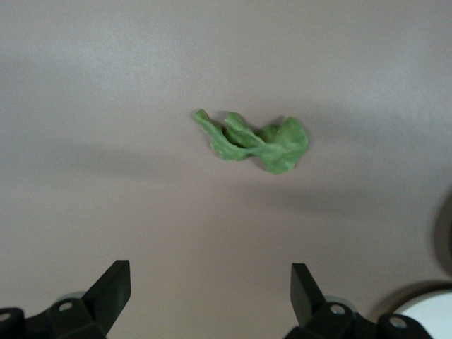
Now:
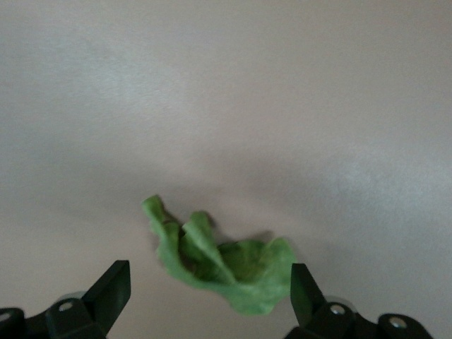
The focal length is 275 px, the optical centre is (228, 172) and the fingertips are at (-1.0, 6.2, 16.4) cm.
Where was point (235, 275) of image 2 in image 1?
[263, 141]
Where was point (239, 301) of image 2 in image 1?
[269, 158]
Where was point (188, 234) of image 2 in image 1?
[228, 125]
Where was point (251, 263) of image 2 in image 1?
[272, 134]
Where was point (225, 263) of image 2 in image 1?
[255, 134]
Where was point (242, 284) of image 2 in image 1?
[268, 143]
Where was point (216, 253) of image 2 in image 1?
[249, 130]
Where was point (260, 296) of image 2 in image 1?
[282, 150]
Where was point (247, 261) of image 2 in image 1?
[270, 134]
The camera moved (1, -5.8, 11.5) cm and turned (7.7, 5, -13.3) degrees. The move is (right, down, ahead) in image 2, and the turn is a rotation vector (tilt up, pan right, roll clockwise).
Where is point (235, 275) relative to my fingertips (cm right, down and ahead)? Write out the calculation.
In image 1: (263, 141)
Lens distortion: small
Without the rotation = (263, 141) rotated by (-7.7, -5, 13.3) degrees = (241, 184)
Disparity in y = 184 - 275 = -91 px
Pixels from centre = 184 - 172 = 12 px
Depth = (focal length · move down - pixels from centre · move ahead) / disparity = (275 · (-5.8) - 12 · 11.5) / (-91) = (-1595 - 138) / (-91) = -1733 / (-91) = 19.0 cm
Right of the camera = (x - centre x) · depth / focal length = (235 - 228) · 19.0 / 275 = 0.5 cm
Down from the camera = (y - centre y) · depth / focal length = (275 - 172) · 19.0 / 275 = 7.1 cm
Offset = (right, down, depth) - fingertips = (0.5, 7.1, 19.0) - (-1.0, 6.2, 16.4) = (1.5, 0.9, 2.6) cm
Is that point where the fingertips would close? no
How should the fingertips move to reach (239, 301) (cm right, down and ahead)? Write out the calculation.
In image 1: (269, 158)
Lens distortion: small
Without the rotation = (269, 158) rotated by (-7.7, -5, 13.3) degrees = (243, 202)
Disparity in y = 202 - 301 = -99 px
Pixels from centre = 202 - 172 = 30 px
Depth = (focal length · move down - pixels from centre · move ahead) / disparity = (275 · (-5.8) - 30 · 11.5) / (-99) = (-1595 - 345) / (-99) = -1940 / (-99) = 19.6 cm
Right of the camera = (x - centre x) · depth / focal length = (239 - 228) · 19.6 / 275 = 0.8 cm
Down from the camera = (y - centre y) · depth / focal length = (301 - 172) · 19.6 / 275 = 9.2 cm
Offset = (right, down, depth) - fingertips = (0.8, 9.2, 19.6) - (-1.0, 6.2, 16.4) = (1.8, 3.0, 3.2) cm
Is that point where the fingertips would close? no
